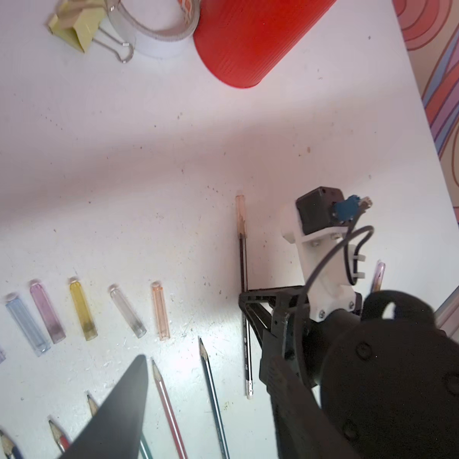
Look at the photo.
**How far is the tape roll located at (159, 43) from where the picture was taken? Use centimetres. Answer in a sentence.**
In camera coordinates, the tape roll located at (159, 43) has a depth of 25.3 centimetres.

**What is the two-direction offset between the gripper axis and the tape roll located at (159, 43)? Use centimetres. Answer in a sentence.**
For the TCP to aim directly at the tape roll located at (159, 43), the required in-plane correction is 4.8 centimetres left and 12.4 centimetres up.

